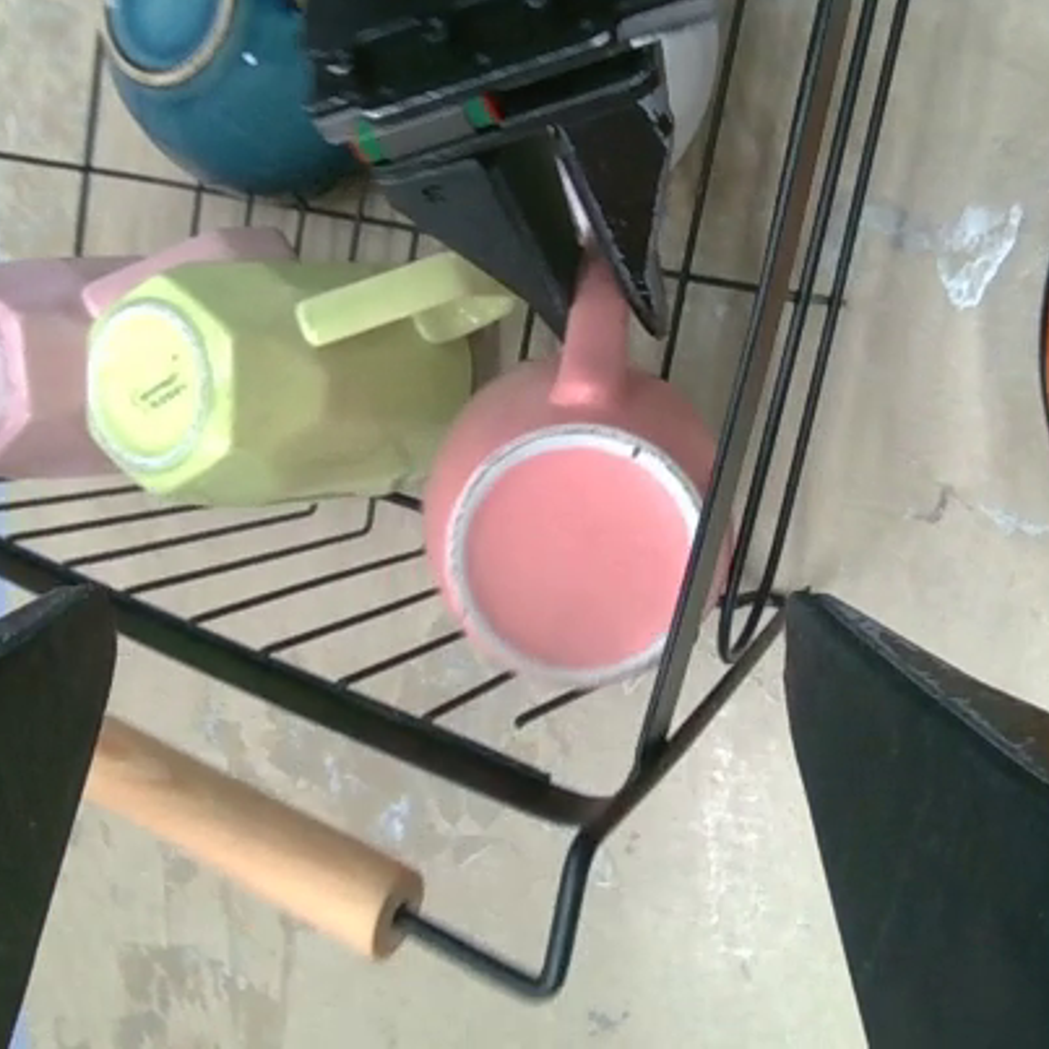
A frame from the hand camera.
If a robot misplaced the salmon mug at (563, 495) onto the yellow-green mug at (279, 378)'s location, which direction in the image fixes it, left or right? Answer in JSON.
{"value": "right"}
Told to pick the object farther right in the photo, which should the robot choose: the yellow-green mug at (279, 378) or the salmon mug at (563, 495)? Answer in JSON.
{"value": "the salmon mug"}
